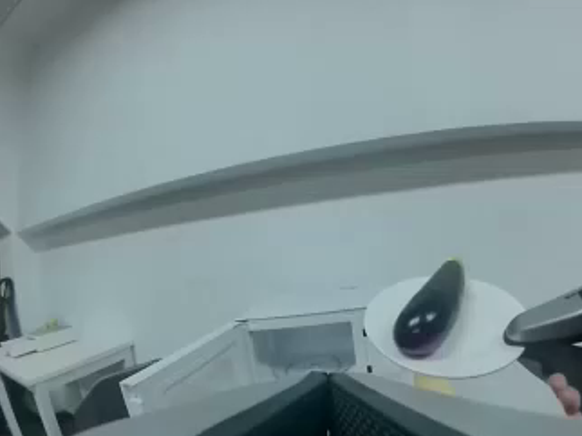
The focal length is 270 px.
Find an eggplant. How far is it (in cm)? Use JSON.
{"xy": [427, 319], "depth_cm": 21.9}
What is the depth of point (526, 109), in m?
0.789
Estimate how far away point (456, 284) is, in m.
0.255
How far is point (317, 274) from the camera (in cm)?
107.3
